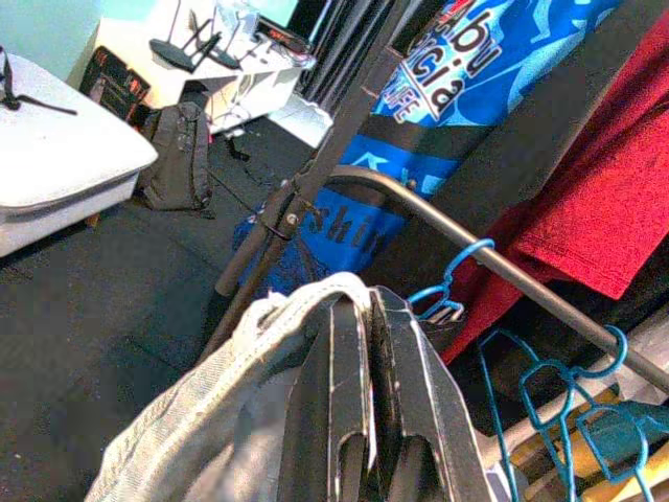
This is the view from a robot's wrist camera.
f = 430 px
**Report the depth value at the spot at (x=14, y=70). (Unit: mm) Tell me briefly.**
I'd say 1065mm.

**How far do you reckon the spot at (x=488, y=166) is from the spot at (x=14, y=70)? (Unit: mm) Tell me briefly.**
Roughly 1222mm.

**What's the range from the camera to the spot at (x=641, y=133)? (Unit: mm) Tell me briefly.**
380mm or so.

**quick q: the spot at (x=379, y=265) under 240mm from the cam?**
no

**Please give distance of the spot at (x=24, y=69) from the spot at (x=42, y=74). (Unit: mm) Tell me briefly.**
roughly 38mm

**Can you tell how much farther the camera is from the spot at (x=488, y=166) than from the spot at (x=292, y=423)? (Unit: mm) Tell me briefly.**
It's 348mm deeper.

